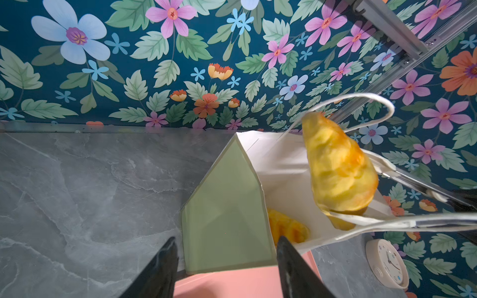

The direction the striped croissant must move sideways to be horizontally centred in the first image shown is left.
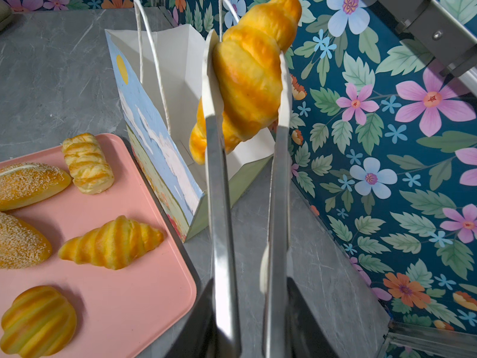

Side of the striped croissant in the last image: left.
